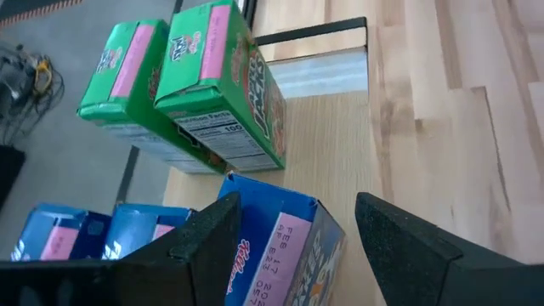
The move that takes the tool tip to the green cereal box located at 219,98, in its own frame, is four centimetres left, three centimetres up and five centimetres forward.
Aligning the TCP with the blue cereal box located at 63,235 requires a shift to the left.
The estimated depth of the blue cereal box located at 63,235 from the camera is thirteen centimetres.
